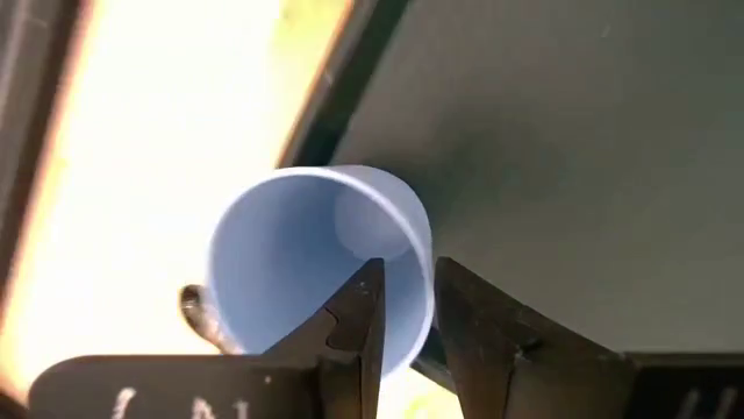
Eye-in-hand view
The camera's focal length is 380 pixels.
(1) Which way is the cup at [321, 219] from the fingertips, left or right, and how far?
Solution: Something like 3.9 centimetres left.
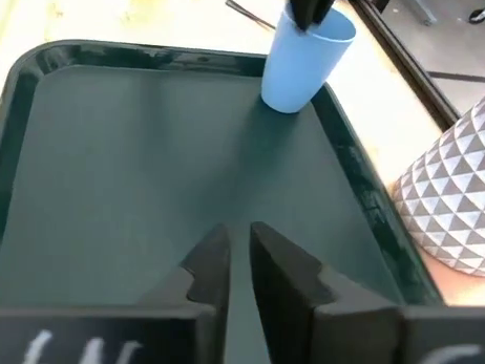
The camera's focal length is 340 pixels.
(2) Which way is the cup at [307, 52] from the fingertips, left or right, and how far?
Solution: Something like 8.5 centimetres right.
